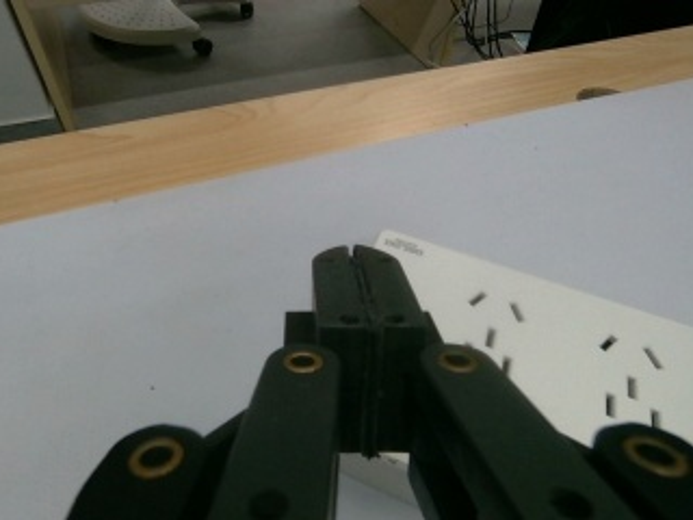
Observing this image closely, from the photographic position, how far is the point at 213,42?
1628 millimetres

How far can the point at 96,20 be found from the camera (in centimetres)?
144.1

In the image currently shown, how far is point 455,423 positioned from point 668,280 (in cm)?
20.4

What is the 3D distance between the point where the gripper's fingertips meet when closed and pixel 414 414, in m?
0.041

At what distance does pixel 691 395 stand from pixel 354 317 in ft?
0.436

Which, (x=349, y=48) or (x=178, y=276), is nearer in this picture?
(x=178, y=276)

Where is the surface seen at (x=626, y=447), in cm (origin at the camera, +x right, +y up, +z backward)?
(3.5, -2.3, -6.2)

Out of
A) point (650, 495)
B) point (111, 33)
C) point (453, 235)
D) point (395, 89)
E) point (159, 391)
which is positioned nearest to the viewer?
point (650, 495)

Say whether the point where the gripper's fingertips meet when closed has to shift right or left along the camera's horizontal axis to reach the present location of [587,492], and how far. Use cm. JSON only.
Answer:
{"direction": "right", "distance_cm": 2.6}

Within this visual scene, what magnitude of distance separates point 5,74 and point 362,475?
130.8 centimetres

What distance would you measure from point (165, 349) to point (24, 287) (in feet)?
0.226

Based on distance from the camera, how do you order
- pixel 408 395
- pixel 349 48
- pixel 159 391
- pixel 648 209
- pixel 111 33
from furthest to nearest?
pixel 349 48 → pixel 111 33 → pixel 648 209 → pixel 159 391 → pixel 408 395

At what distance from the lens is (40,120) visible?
3.760ft

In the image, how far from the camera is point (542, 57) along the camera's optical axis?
404 mm

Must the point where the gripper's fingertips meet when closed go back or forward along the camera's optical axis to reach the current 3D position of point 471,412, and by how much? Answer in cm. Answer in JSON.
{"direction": "back", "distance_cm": 5.0}

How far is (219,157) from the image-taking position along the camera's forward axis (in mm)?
279

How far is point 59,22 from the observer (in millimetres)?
1541

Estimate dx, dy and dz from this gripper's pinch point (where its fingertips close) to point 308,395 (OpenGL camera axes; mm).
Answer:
(-4, -11, 49)

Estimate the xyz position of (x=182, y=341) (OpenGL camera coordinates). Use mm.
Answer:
(-62, -31, -174)

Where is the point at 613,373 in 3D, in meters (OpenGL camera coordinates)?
(0.085, -0.036, -0.157)

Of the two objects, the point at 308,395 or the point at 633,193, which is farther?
the point at 633,193

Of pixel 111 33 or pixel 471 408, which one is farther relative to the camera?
pixel 111 33

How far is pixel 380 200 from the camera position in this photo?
237 millimetres

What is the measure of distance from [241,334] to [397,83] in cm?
25.0

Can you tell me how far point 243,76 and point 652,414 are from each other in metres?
1.550

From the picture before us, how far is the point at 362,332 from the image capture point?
3.13 inches

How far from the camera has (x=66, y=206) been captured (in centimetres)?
24.0
